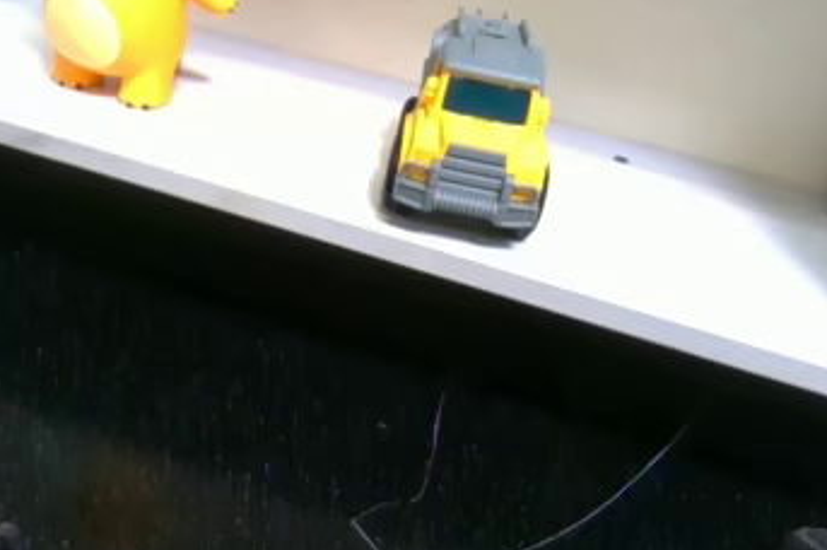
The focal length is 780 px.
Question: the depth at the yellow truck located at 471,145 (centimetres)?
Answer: 28.7 cm

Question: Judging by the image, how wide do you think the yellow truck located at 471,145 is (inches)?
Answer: 2.2 in

